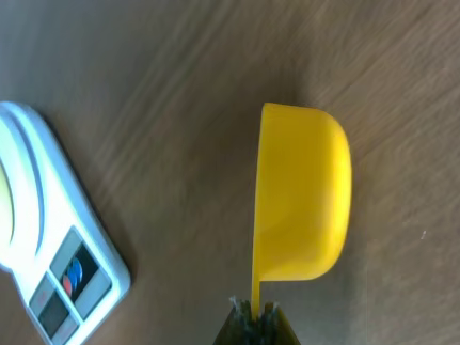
Identify whichever of the yellow scoop and the white scale lies farther from the camera. The white scale.
I need the actual distance from the yellow scoop at (303, 182) to the white scale at (62, 260), not the on-screen one. In cm, please. Roughly is fine. 25 cm.
